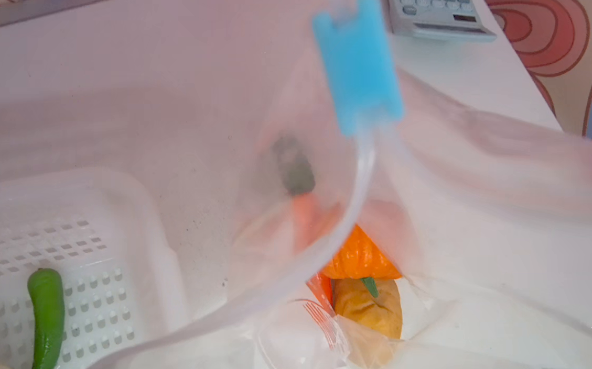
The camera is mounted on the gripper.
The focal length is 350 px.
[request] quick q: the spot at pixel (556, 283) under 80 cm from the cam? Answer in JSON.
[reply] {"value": true}
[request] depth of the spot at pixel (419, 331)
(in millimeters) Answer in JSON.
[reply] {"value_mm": 352}
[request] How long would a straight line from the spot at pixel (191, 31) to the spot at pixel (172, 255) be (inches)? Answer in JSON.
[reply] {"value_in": 10.5}
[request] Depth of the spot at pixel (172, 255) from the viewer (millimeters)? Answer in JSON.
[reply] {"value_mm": 222}
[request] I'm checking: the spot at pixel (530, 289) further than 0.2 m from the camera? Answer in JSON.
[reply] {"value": true}
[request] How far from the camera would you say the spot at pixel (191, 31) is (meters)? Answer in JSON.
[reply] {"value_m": 0.397}
